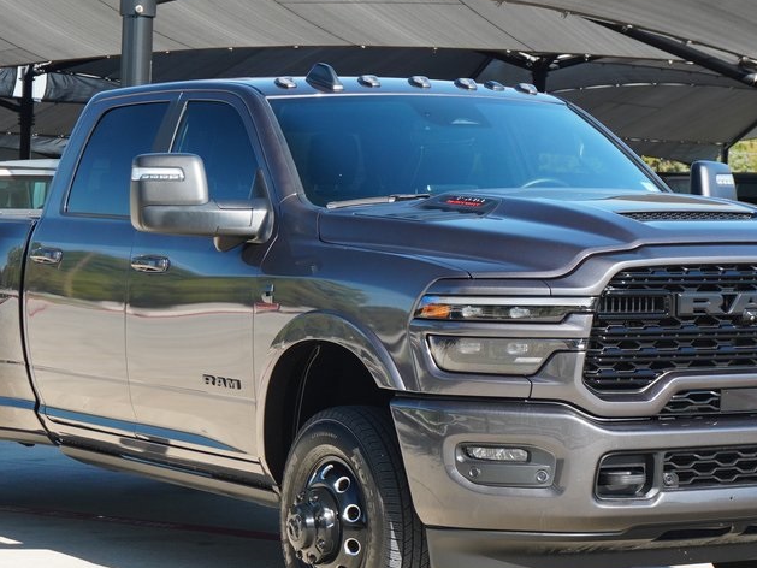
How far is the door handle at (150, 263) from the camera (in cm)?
991.1
